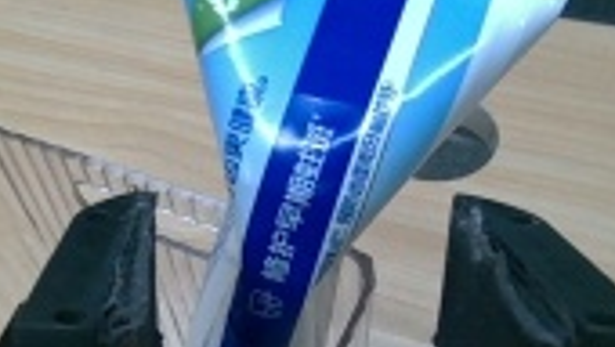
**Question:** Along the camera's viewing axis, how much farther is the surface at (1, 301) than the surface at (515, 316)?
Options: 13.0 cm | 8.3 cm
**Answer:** 13.0 cm

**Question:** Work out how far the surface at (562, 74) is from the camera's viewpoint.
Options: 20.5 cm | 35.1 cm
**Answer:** 35.1 cm

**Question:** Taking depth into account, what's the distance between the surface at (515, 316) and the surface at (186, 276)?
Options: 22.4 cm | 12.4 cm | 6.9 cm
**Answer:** 12.4 cm

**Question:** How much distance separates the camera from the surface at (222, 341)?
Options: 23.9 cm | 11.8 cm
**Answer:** 11.8 cm

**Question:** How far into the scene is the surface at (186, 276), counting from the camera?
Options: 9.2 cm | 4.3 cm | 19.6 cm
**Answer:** 19.6 cm

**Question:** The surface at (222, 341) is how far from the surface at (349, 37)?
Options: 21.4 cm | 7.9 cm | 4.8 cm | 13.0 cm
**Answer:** 4.8 cm

